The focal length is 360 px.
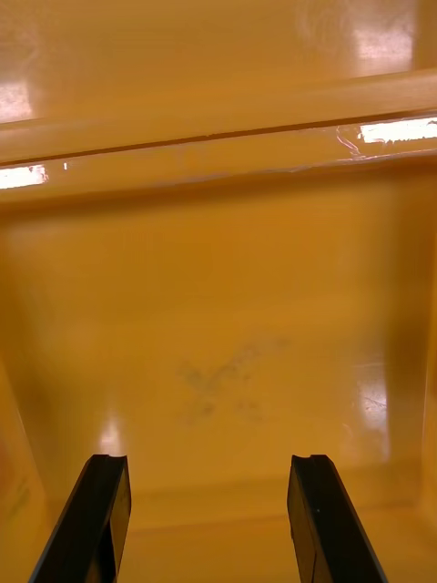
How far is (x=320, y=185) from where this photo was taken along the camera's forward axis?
0.726ft

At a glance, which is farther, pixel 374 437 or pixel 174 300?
pixel 374 437

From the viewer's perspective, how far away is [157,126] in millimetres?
149

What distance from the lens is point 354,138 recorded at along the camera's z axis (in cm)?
15.3

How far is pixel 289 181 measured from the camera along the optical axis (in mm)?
220

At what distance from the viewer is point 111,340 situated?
24.6 centimetres

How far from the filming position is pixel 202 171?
0.510 feet

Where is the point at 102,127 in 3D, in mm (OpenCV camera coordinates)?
(-45, -68, 149)

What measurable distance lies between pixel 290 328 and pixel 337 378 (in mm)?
54

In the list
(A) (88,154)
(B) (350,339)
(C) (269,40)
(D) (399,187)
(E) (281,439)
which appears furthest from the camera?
(E) (281,439)

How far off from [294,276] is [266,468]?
0.510 feet

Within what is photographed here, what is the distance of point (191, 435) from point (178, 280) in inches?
4.77

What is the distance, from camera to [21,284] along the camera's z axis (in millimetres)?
233

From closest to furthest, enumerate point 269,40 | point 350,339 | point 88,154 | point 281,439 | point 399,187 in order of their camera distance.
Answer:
point 88,154
point 269,40
point 399,187
point 350,339
point 281,439

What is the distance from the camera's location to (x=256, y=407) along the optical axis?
26.5 centimetres

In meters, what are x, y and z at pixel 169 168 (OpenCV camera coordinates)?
(-0.018, -0.053, 0.155)

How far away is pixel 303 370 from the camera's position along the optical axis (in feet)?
0.844

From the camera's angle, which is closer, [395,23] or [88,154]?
[88,154]

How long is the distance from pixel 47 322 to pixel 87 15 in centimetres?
18.2

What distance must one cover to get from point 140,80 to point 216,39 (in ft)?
0.155

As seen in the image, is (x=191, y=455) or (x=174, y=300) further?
(x=191, y=455)

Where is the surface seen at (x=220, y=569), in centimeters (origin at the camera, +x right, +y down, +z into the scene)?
(0.8, 21.0, 26.8)
